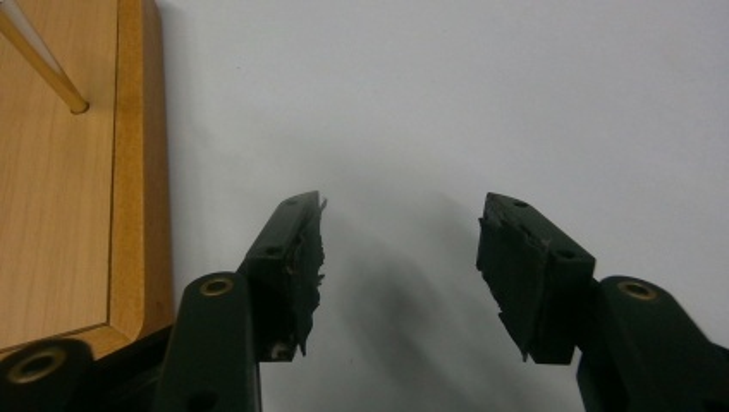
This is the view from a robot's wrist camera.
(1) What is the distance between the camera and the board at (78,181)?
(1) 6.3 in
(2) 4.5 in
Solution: (2) 4.5 in
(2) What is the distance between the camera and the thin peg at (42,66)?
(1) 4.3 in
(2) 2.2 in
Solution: (1) 4.3 in
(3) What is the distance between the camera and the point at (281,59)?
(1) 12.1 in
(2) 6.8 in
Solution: (2) 6.8 in
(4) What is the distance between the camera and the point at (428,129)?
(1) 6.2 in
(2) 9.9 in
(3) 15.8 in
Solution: (1) 6.2 in
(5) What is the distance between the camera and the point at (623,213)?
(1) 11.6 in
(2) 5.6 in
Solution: (2) 5.6 in
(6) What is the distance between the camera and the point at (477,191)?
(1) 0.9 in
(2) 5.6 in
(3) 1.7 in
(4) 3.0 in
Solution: (2) 5.6 in
